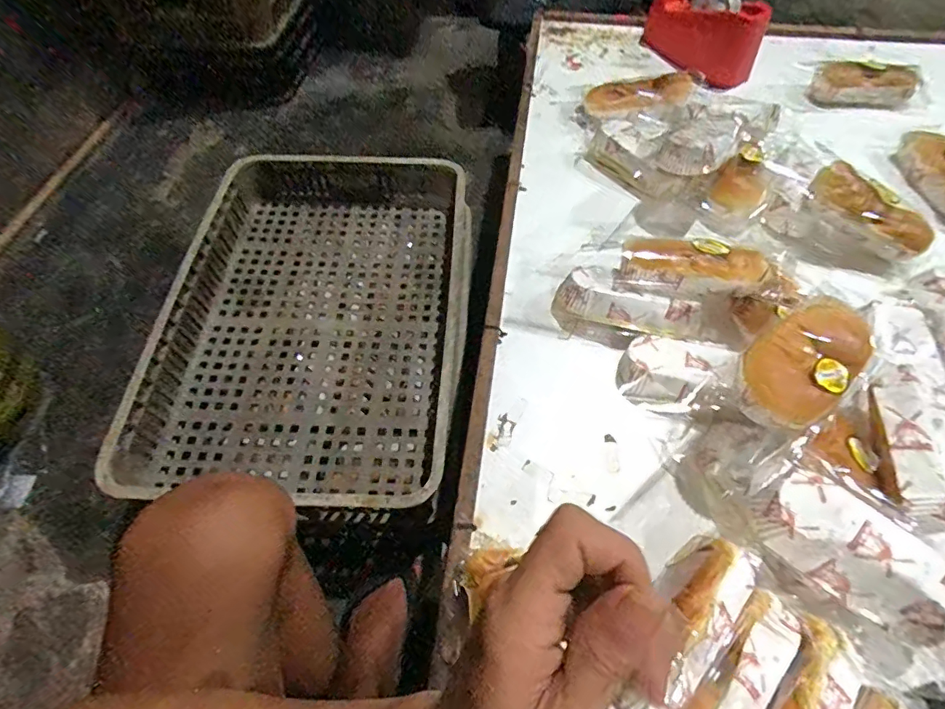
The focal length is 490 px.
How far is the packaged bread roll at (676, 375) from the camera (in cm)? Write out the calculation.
Opposite edges: (617, 366), (732, 382)
Actual span: about 11.8 cm
Span in the image = sqrt((732 - 617)^2 + (382 - 366)^2) = 116 px
Distance from the camera = focal length * actual span / span in the image = 490 * 11.8 / 116 = 49.8 cm
